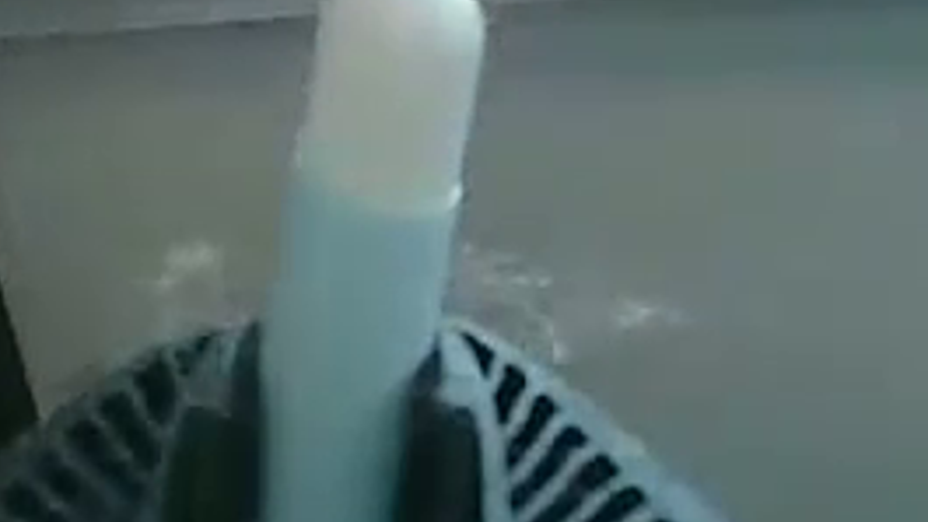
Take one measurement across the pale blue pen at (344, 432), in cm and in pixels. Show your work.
True size: about 1.1 cm
Edges: (259, 416), (400, 443)
Size in the image = sqrt((400 - 259)^2 + (443 - 416)^2) = 144 px
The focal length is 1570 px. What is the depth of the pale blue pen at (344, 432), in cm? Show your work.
Distance = focal length * true size / size in the image = 1570 * 1.1 / 144 = 12.0 cm
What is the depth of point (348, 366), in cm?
11.9
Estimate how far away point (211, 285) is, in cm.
68.0
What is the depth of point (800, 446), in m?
0.503
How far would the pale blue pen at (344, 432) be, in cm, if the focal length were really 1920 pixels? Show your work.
Distance = focal length * true size / size in the image = 1920 * 1.1 / 144 = 14.7 cm
